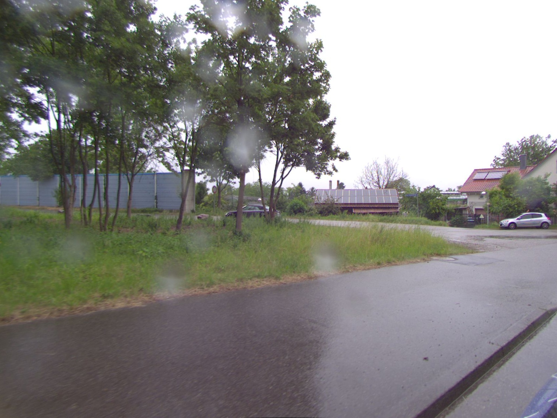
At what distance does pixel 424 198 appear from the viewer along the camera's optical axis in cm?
3719

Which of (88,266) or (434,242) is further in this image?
(434,242)

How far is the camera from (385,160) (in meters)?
44.7

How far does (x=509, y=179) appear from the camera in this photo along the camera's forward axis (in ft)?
119

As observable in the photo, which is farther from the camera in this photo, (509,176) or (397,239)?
(509,176)

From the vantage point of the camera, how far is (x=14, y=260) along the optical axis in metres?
5.45

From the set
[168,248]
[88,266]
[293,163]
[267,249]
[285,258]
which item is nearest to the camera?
[88,266]

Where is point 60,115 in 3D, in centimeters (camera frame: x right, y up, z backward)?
(-759, 311, -1214)

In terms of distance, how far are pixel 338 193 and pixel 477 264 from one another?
3539cm

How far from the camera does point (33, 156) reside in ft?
153

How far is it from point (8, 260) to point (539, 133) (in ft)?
302

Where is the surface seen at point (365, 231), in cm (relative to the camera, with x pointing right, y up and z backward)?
(266, -67, -1051)

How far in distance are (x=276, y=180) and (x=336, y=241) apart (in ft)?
40.3

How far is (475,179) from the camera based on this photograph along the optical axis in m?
44.7

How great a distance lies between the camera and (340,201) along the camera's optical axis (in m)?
42.0

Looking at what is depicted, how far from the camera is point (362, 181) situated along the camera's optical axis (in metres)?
47.1

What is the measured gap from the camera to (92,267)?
237 inches

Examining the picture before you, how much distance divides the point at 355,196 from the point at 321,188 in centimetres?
477

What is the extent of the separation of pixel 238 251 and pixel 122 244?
313cm

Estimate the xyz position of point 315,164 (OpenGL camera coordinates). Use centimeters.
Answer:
(203, 230, -1860)

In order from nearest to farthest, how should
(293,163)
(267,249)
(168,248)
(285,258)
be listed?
1. (285,258)
2. (168,248)
3. (267,249)
4. (293,163)

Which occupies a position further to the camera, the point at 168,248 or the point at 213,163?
the point at 213,163

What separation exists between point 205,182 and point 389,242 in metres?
31.1
